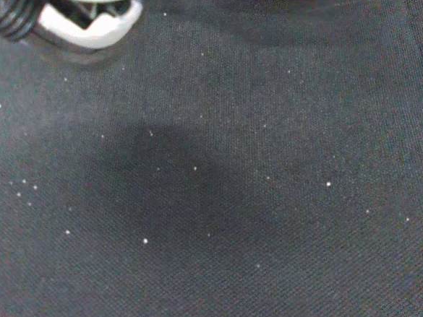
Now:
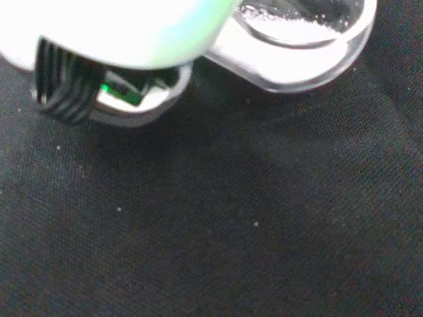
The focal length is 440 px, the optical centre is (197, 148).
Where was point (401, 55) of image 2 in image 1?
out of view
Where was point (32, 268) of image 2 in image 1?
[149, 79]
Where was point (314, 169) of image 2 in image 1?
[344, 40]
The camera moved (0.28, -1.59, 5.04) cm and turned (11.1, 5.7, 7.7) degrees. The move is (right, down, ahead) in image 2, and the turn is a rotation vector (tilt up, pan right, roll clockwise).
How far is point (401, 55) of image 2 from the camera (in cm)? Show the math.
Same point in image 1: out of view, so can't triangulate
Depth by eye: about 12.2 cm
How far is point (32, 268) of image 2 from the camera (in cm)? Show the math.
Same point in image 1: (149, 79)
Lens distortion: small
With the camera's turn undone = (149, 79) rotated by (-11.1, -5.7, -7.7) degrees = (102, 174)
Shift in y = 174 - 268 = -94 px
Pixels from centre = 174 - 148 = 26 px
Depth = (focal length * move down - pixels from centre * move ahead) / shift = (440 * (-1.59) - 26 * 5.04) / (-94) = (-699.6 - 131.04) / (-94) = -830.64 / (-94) = 8.8 cm
